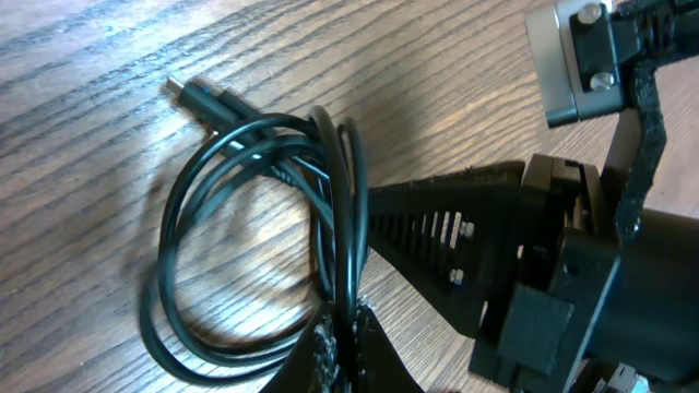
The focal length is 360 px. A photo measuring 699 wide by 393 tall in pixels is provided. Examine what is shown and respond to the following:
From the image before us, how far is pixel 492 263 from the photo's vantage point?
0.126 meters

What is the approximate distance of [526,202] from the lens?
117mm

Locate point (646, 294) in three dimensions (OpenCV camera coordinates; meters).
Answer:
(0.090, 0.030, 0.107)

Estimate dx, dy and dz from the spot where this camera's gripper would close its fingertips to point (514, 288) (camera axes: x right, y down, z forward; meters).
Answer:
(0.051, -0.006, 0.012)

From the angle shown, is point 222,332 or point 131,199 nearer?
point 131,199

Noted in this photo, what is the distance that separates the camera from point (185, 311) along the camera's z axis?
0.162m

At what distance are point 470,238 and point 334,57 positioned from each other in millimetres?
120

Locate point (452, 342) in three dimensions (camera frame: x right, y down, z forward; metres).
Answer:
(0.080, 0.114, 0.277)

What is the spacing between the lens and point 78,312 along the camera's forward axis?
5.50 inches

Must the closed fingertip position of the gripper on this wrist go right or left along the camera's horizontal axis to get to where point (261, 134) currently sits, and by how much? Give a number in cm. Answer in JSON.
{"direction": "left", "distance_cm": 3.9}

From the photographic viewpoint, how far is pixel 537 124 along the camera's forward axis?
0.309m

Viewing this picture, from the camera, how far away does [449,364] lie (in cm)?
27.8

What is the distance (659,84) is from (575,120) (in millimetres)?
499

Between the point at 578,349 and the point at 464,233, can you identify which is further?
the point at 464,233

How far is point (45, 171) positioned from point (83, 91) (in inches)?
1.30

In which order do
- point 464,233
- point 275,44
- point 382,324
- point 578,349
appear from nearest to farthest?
point 578,349 < point 464,233 < point 275,44 < point 382,324

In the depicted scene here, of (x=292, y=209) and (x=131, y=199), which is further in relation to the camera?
(x=292, y=209)

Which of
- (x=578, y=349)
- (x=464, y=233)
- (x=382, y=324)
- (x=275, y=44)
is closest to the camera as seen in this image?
(x=578, y=349)

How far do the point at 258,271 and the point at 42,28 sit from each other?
128 millimetres

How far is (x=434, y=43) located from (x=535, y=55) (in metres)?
0.132

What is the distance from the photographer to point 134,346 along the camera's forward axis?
0.500 ft

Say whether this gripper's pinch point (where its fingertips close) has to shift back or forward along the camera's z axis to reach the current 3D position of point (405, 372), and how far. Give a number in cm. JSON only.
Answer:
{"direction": "back", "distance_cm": 3.5}

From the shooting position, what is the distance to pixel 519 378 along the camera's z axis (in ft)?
0.363

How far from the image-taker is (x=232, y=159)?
0.503 ft

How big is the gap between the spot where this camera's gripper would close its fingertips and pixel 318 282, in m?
0.108

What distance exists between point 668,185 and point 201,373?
66.7 centimetres

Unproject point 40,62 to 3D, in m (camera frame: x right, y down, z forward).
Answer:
(-0.110, -0.048, 0.125)
